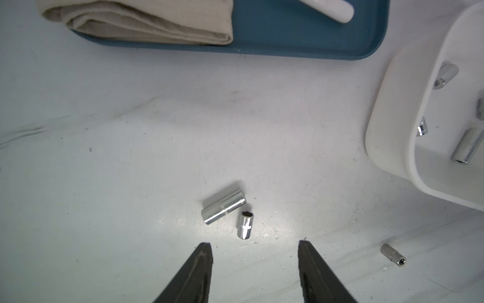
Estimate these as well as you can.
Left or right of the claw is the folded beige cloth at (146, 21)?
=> Left, no doubt.
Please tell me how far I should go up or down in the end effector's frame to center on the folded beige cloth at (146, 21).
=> 4.4 inches up relative to the gripper axis.
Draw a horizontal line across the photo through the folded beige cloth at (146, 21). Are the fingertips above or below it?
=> In the photo, the fingertips are below the folded beige cloth at (146, 21).
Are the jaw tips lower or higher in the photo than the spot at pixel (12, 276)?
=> In the photo, the jaw tips appear higher than the spot at pixel (12, 276).
